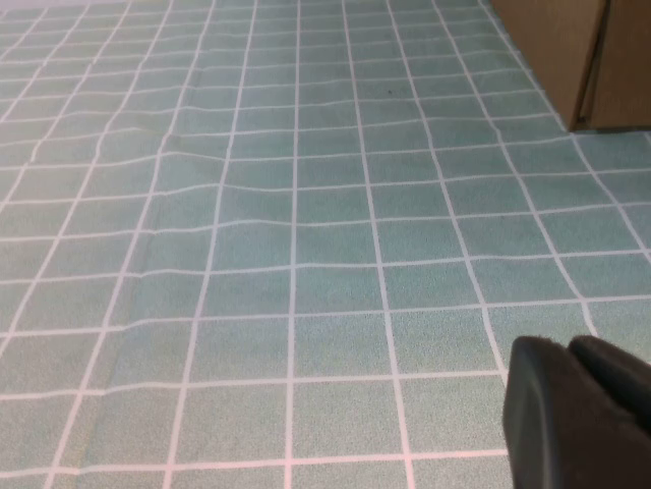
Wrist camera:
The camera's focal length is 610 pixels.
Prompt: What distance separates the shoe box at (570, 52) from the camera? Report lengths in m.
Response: about 0.429 meters

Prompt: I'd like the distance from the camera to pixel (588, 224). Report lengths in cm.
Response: about 35.5 centimeters

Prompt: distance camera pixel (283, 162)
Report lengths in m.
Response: about 0.420 meters

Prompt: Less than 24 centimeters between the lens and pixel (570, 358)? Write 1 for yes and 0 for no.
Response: 1

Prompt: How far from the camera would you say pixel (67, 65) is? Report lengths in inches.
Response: about 22.1 inches

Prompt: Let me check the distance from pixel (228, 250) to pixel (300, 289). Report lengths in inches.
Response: about 2.1 inches

